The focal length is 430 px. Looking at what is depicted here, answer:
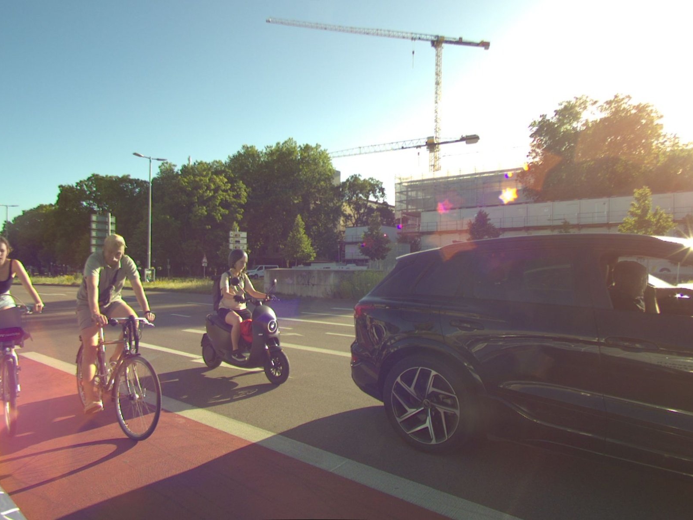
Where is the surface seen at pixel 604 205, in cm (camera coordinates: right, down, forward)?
(2504, -520, 4400)

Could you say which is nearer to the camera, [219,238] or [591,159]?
[591,159]

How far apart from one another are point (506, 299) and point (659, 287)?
1244 mm

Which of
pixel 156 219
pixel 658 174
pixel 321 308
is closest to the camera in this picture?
pixel 321 308

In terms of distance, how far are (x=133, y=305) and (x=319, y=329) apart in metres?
5.98

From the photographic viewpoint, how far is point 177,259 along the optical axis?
63.2m

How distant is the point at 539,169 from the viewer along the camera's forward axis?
60862mm

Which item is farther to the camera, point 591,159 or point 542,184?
point 542,184

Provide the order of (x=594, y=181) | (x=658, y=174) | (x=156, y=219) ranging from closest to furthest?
1. (x=658, y=174)
2. (x=594, y=181)
3. (x=156, y=219)

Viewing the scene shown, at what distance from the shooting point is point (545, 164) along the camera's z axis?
54700mm

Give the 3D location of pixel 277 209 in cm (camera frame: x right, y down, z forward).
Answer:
(-1194, -840, 7266)

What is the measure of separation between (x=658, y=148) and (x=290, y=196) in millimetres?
49475

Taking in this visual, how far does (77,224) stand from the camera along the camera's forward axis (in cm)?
7571

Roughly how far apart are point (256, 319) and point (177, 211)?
61.9 metres

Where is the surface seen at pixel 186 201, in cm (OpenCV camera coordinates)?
(-2255, -792, 5893)

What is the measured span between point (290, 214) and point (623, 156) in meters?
47.8

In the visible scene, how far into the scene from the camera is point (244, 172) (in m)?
78.6

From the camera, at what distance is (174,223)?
62859mm

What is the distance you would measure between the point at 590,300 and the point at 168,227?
205 ft

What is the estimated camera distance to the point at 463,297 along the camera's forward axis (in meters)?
3.36

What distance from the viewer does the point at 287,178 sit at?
78.4 m

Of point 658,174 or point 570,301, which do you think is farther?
point 658,174

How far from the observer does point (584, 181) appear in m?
56.0
